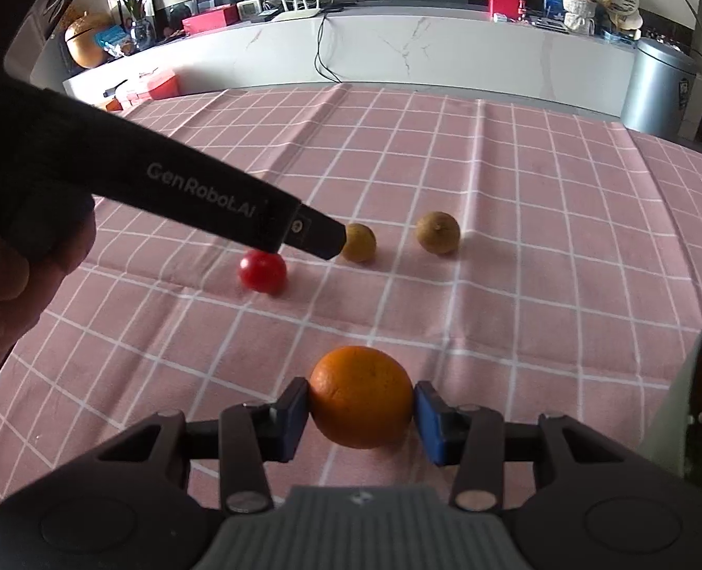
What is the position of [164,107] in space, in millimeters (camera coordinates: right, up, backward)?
(-287, 274, -509)

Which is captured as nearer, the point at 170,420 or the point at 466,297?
the point at 170,420

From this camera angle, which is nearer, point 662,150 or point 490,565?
point 490,565

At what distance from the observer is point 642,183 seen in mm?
284

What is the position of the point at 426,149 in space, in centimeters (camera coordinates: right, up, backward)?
(6.7, 12.2, -33.3)

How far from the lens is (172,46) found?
4.991 ft

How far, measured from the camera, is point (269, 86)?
5.293ft

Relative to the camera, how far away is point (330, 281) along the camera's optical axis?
239 mm

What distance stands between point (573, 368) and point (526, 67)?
152.0 cm

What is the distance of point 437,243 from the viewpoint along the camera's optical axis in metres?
0.231

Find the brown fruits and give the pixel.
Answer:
[359, 243]

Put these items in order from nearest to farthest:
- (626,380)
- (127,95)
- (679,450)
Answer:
1. (679,450)
2. (626,380)
3. (127,95)

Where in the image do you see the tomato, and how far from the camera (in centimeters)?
(263, 272), 22.5 centimeters

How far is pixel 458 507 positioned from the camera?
0.173ft

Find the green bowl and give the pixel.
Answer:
(701, 363)

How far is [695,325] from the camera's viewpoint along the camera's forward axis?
0.184 meters

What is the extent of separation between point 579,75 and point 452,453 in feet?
5.454

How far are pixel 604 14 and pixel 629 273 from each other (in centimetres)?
165.5

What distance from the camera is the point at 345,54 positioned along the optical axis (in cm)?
143.2

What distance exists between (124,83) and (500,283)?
2.158m
